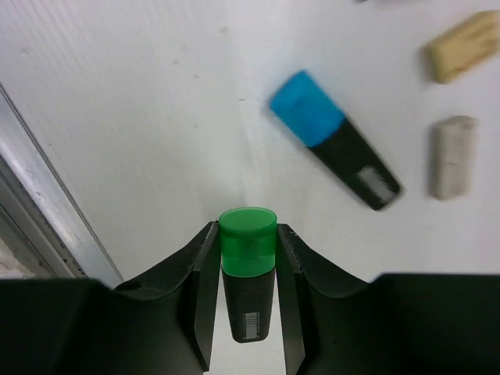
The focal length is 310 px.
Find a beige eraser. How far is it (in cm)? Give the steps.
Location: (471, 42)
Edge pixels: (455, 27), (477, 64)
Size in the image = √((477 − 455)² + (64 − 27)²) = 43 px
Real size ≈ 2.2 cm
Depth = focal length × real size / size in the image = 310 × 2.2 / 43 = 15.9 cm
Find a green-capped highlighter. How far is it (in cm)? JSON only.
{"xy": [247, 228], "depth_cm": 12.9}
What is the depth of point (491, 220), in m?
0.226
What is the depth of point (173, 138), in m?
0.160
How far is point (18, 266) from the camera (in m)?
0.188
